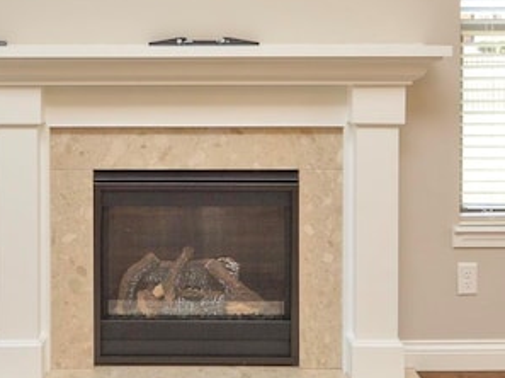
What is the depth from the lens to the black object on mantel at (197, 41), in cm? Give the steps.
Edge pixels: (149, 41), (258, 41)
True size parallel to the image plane ≈ 39.1 cm
Size in pixels = 258 - 149 = 109 px
Focal length ≈ 660 px
Distance = focal length * true size / size in pixels = 660 * 39.1 / 109 = 236.8 cm
